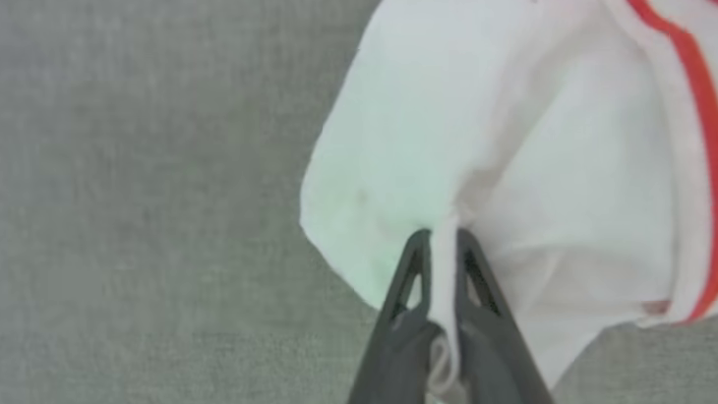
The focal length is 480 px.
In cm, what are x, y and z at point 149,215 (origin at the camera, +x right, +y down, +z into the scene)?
(-7.9, 0.5, 20.2)

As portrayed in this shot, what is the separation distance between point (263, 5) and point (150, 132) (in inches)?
2.56

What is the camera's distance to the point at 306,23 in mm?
172

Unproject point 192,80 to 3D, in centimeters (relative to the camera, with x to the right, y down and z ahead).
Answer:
(-6.1, -4.5, 19.0)

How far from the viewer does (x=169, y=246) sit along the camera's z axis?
0.656ft

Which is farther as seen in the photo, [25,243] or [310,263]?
[25,243]

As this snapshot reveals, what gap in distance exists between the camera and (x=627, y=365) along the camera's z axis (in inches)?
6.06

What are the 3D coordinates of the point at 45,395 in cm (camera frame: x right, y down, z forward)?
(-13.1, 8.2, 23.1)

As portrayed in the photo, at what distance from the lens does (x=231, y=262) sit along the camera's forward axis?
192mm

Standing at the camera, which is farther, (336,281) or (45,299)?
(45,299)

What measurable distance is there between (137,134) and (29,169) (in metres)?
0.055

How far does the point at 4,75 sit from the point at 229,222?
0.121 metres

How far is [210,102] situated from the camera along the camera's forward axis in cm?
18.8

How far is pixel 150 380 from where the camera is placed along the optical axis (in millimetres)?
211

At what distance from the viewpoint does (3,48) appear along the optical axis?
22.0 centimetres

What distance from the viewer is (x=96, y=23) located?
0.664ft

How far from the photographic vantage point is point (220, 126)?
18.7 centimetres

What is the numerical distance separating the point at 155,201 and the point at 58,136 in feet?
0.171

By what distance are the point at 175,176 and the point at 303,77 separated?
0.063m

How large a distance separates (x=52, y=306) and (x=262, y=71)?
0.441ft
